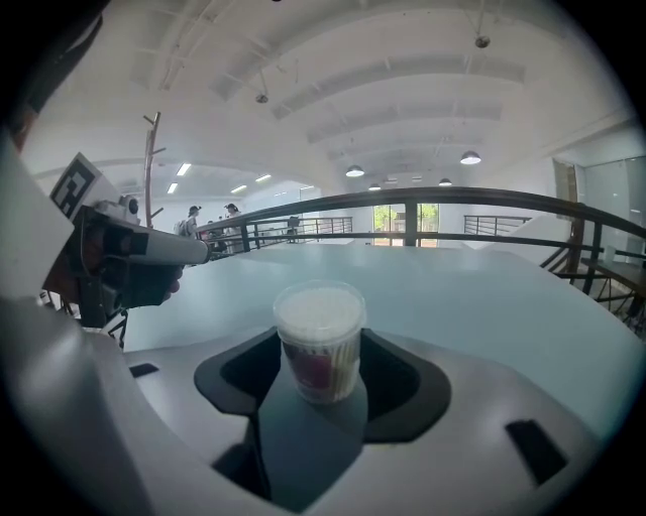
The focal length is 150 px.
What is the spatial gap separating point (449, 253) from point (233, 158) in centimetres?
381.0

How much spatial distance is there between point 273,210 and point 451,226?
6876mm

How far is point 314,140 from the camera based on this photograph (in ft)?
13.625

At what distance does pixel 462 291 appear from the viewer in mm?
226

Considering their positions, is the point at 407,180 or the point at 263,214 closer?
the point at 263,214

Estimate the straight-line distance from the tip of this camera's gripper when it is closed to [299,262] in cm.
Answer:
43.1

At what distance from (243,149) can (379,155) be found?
13.978 feet

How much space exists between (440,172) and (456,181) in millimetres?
745

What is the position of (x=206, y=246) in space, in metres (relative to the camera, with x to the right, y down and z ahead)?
(-0.117, -0.008, 0.132)

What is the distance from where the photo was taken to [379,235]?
2.691ft

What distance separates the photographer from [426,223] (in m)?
5.874

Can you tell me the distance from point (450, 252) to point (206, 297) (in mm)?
776

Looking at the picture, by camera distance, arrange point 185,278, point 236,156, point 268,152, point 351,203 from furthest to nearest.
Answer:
point 268,152 → point 236,156 → point 351,203 → point 185,278

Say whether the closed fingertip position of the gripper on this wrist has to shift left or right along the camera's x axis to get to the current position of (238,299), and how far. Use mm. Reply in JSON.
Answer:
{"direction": "left", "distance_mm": 165}

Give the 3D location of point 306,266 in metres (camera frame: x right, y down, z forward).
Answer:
(-0.051, 0.039, 0.474)

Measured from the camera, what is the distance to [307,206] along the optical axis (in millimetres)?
963

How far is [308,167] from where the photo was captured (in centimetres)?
452.2

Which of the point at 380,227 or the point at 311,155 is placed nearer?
the point at 311,155

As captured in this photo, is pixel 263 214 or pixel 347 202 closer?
pixel 347 202

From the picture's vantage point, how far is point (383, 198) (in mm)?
722

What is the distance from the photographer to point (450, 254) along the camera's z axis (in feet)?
1.488

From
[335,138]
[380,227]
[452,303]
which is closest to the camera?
[452,303]

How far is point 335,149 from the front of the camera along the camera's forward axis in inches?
178.83

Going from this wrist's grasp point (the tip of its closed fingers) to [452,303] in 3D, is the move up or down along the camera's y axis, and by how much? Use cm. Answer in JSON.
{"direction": "down", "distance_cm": 2.9}

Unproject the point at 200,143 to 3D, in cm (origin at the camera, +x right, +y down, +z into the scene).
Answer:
(-226.2, -205.6, 199.7)

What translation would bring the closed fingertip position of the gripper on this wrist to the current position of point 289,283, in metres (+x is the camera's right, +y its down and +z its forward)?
(-0.072, 0.017, 0.247)

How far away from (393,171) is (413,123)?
231.8 centimetres
